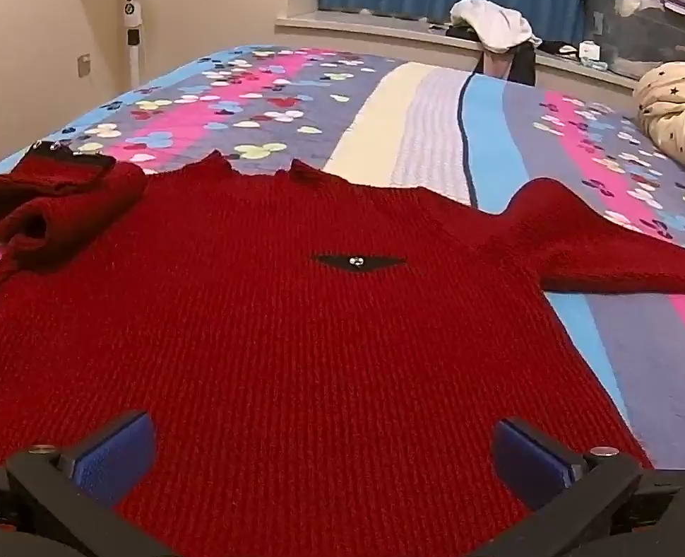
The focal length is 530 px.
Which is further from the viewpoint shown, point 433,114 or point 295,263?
point 433,114

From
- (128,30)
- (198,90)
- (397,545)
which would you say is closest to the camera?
(397,545)

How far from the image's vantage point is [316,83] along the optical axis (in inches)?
45.42

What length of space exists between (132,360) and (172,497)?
0.372 ft

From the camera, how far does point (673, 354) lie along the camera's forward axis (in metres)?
0.418

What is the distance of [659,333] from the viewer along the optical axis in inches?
17.62

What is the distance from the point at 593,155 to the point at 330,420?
91.1 cm

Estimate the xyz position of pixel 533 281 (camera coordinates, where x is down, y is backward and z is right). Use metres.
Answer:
(0.002, -0.449, 0.169)

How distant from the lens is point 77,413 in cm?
28.3

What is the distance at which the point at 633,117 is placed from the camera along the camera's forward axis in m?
1.424

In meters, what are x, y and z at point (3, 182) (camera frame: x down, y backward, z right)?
(-0.098, -0.441, -0.333)

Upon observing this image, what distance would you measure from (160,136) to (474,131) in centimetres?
57.0

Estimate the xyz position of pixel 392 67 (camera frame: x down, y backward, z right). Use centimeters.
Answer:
(-60.6, -143.8, 14.8)

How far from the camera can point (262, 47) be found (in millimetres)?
1541

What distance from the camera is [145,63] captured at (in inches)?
81.49

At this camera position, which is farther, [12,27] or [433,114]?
[12,27]

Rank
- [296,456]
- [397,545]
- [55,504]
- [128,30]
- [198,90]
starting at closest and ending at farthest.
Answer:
[55,504] < [397,545] < [296,456] < [198,90] < [128,30]

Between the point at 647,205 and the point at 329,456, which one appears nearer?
the point at 329,456

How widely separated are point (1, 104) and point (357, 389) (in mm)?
1795

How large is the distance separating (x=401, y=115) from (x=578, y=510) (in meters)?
0.987

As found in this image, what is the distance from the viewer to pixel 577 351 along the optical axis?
1.238 ft

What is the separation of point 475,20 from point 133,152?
1750 mm

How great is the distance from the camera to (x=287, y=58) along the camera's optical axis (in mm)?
1391
